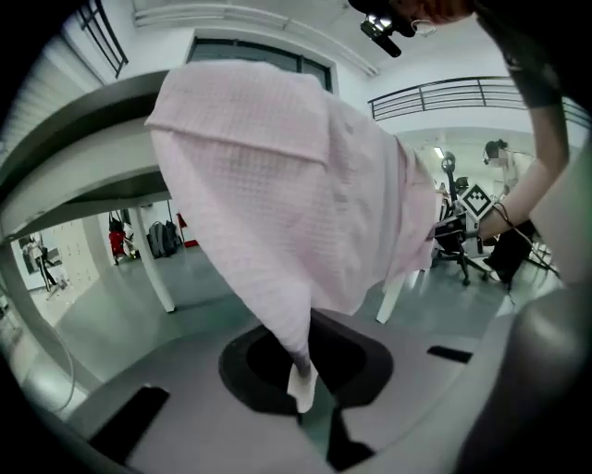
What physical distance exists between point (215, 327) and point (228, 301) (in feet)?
0.76

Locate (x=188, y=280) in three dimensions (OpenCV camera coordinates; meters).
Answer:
(-1.041, 0.396, 1.089)

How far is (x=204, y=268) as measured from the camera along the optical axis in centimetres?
131.3

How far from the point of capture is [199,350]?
1.686 ft

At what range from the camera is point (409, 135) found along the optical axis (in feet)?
8.43

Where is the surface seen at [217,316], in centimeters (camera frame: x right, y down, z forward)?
(-51.7, 49.3, 75.5)

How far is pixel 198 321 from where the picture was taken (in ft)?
2.27

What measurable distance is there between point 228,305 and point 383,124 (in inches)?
193.70

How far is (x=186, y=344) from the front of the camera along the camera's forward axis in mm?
524

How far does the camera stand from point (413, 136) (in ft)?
8.40

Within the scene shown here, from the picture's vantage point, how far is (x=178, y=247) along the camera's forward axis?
1.84 metres

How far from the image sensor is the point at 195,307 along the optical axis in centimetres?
79.8

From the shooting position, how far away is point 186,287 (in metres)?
1.00

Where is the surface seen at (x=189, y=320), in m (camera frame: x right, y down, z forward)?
(-0.703, 0.525, 0.685)
